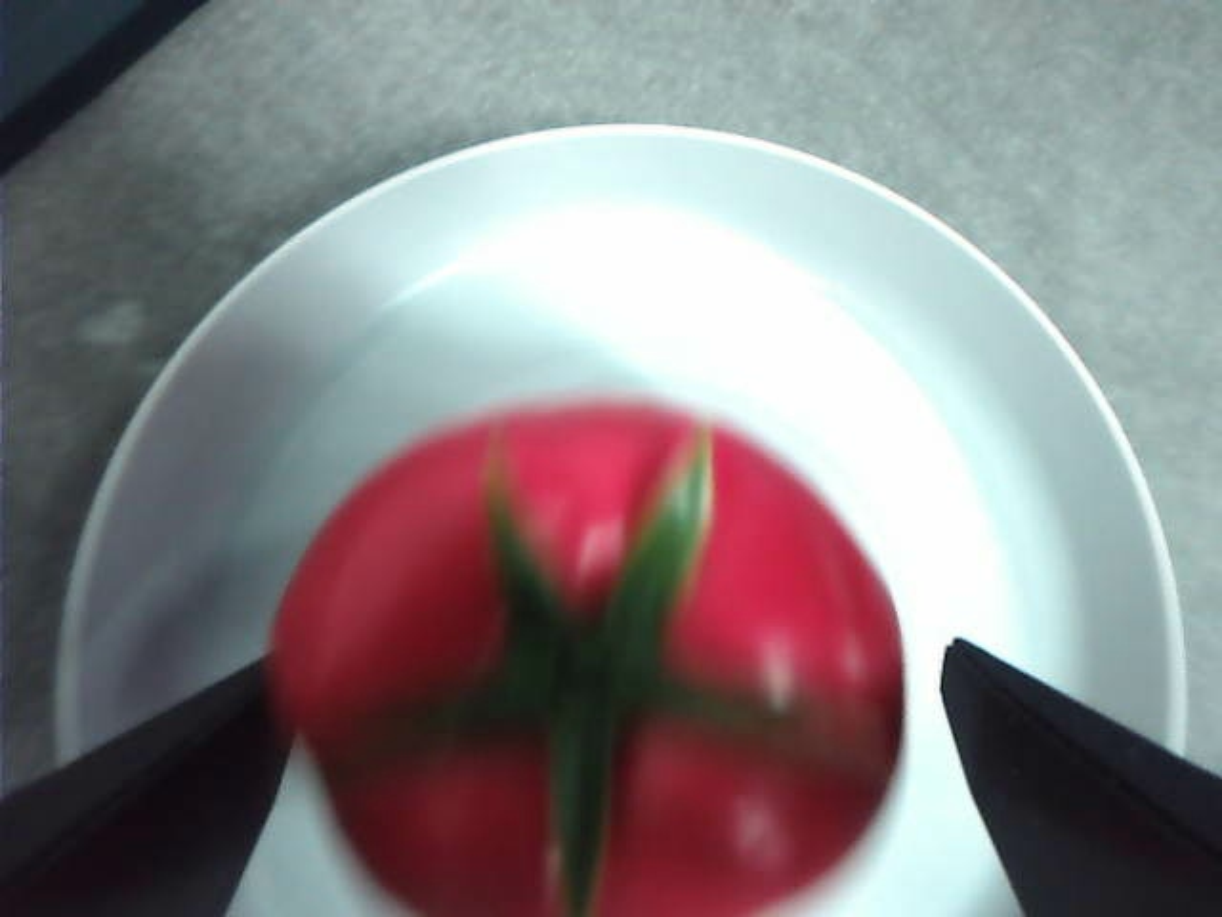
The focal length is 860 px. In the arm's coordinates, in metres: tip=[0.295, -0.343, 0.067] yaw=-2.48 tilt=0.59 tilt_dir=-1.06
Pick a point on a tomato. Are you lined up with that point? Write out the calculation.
Tomato: at (594, 671)
Spot straight below the gripper: (632, 667)
Gap right in the image ≈ -0.006 m
Gap up in the image ≈ 0.000 m
Image right, in the arm's axes = (cos(yaw), sin(yaw)) = (cos(-2.48), sin(-2.48)) = (-0.789, -0.614)
Image up, in the arm's axes = (-sin(yaw), cos(yaw)) = (0.614, -0.789)
Move = gap right * image right + gap up * image up = -0.006 * (-0.789, -0.614) + 0.000 * (0.614, -0.789) = (0.005, 0.004) m
Goal = tip + move = (0.295, -0.343) + (0.005, 0.004) = (0.300, -0.339) m
Length of the move = sqrt(0.005^2 + 0.004^2) = 0.006 m
Lined up (within 0.02 m)? 0.006 < 0.02, so yes
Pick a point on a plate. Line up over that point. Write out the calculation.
Plate: at (802, 249)
Spot straight below the gripper: (632, 667)
Gap right in the image ≈ 0.037 m
Gap up in the image ≈ 0.078 m
Image right, in the arm's axes = (cos(yaw), sin(yaw)) = (cos(-2.48), sin(-2.48)) = (-0.789, -0.614)
Image up, in the arm's axes = (-sin(yaw), cos(yaw)) = (0.614, -0.789)
Move = gap right * image right + gap up * image up = 0.037 * (-0.789, -0.614) + 0.078 * (0.614, -0.789) = (0.019, -0.084) m
Goal = tip + move = (0.295, -0.343) + (0.019, -0.084) = (0.314, -0.427) m
Length of the move = sqrt(0.019^2 + (-0.084)^2) = 0.086 m
Lined up to begin with (within 0.02 m)? 0.086 >= 0.02, so no
